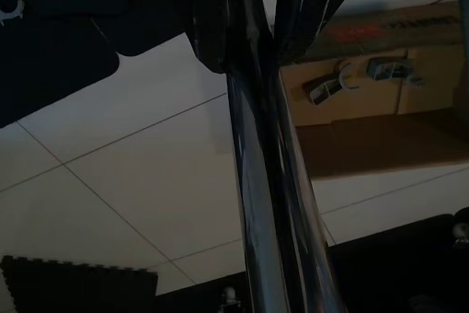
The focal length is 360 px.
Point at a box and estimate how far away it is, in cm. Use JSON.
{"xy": [385, 125], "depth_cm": 76.7}
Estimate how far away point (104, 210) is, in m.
0.995
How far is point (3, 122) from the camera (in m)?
0.815
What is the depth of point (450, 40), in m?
0.535
